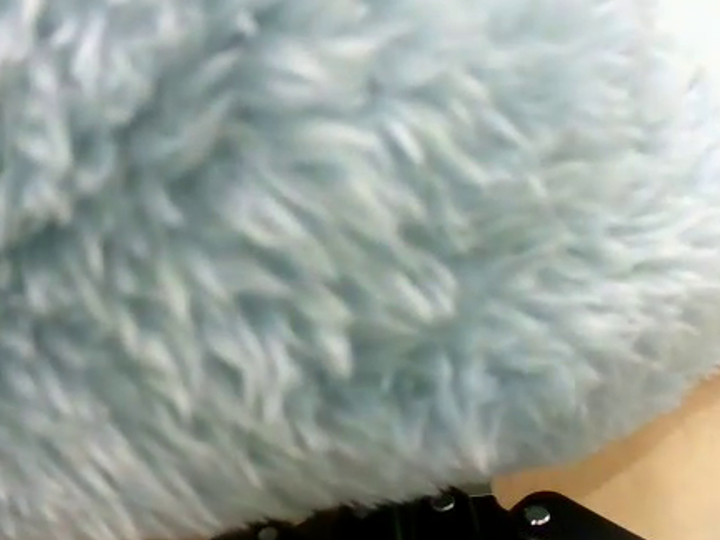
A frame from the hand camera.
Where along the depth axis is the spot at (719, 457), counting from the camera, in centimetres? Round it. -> Somewhere near 16 cm.
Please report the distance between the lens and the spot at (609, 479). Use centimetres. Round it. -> Roughly 16 cm from the viewpoint.
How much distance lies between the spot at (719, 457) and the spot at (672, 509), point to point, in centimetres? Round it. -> That's roughly 3 cm.
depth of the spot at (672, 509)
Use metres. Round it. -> I'd estimate 0.15 m.
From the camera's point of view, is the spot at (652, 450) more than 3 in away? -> Yes.
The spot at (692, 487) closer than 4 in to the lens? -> No.
